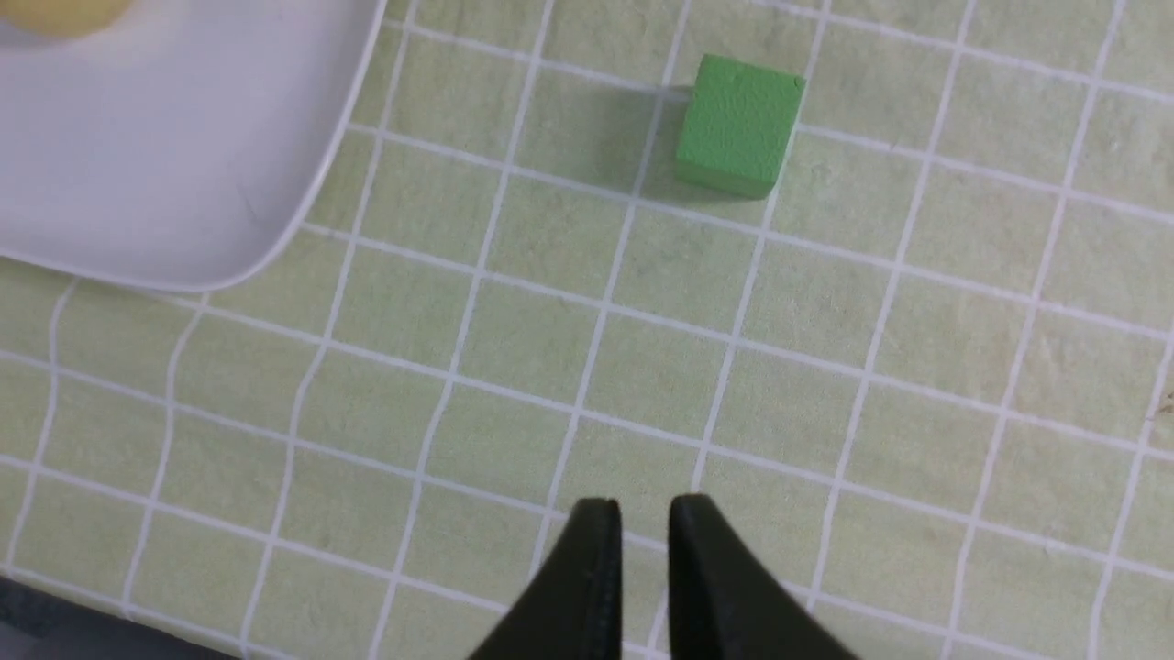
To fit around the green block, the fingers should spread 0.034 m.
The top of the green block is 0.036 m above the table.
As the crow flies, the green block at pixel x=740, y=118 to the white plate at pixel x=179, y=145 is 0.209 m.
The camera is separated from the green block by 0.271 m.
